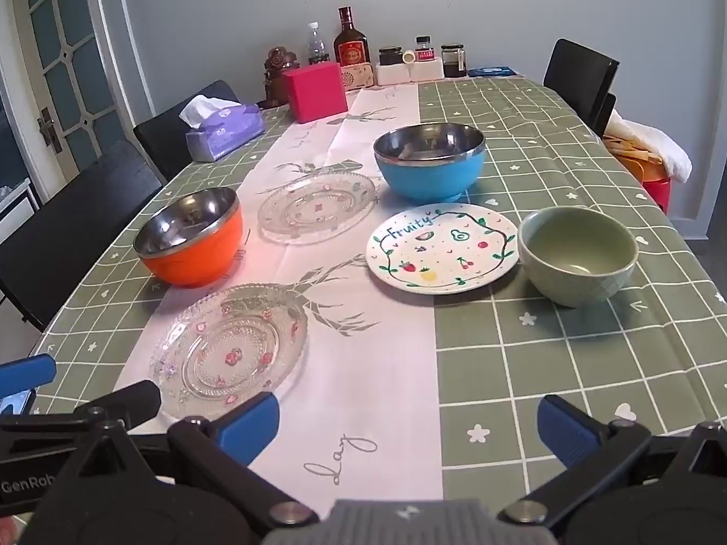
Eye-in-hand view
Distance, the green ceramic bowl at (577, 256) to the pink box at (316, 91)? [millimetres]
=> roughly 719 mm
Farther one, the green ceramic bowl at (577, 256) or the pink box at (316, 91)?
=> the pink box
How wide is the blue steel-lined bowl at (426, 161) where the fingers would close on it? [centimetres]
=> roughly 11.6 cm
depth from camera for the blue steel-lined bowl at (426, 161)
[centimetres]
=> roughly 39.8 cm
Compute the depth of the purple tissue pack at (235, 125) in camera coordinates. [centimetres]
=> roughly 74.3 cm
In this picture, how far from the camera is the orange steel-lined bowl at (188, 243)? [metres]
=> roughly 0.338 m
